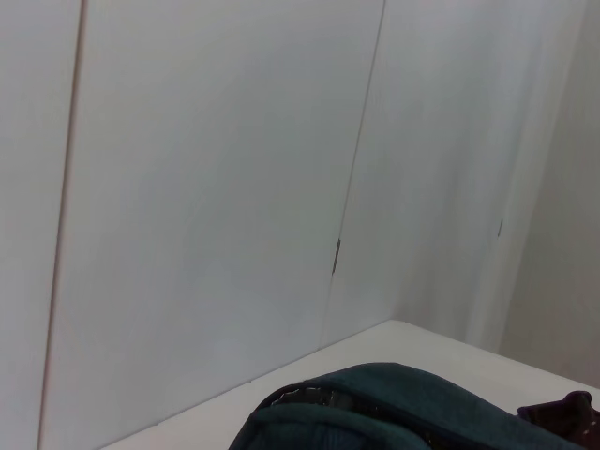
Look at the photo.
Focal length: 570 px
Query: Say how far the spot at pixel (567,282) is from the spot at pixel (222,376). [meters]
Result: 1.196
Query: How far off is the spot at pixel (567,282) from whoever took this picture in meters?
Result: 1.472
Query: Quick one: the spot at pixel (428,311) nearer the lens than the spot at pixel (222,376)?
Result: nope
